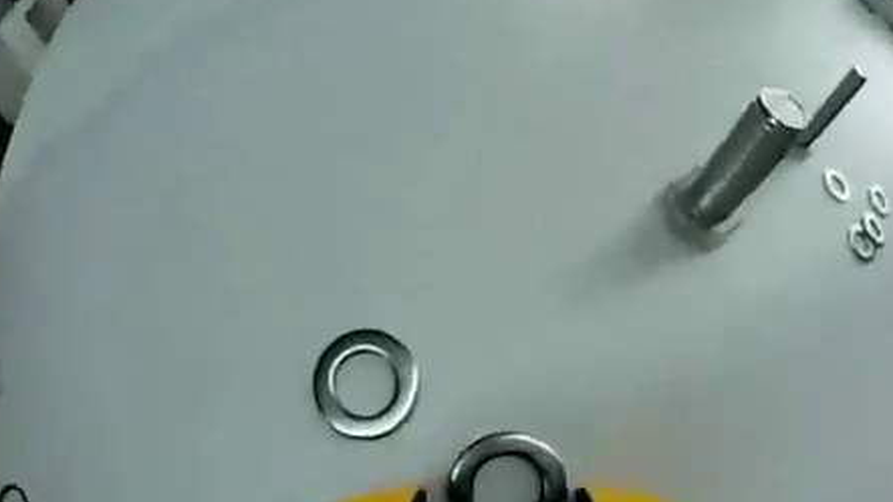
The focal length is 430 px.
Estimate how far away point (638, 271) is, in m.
0.152
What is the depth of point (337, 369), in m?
0.140
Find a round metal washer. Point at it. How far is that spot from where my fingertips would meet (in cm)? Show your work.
Where the fingertips would meet: pixel (486, 469), depth ≈ 12.4 cm
Round metal washer: pixel (355, 343), depth ≈ 14.0 cm
Ahead = object depth - fingertip depth = 14.0 - 12.4 = 1.6 cm
Right of the fingertips ≈ -4.5 cm
Down from the fingertips ≈ -3.7 cm
Total distance = √(ahead² + right² + down²) = √(1.6² + (-4.5)² + (-3.7)²) = 6.0 cm
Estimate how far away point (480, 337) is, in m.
0.144
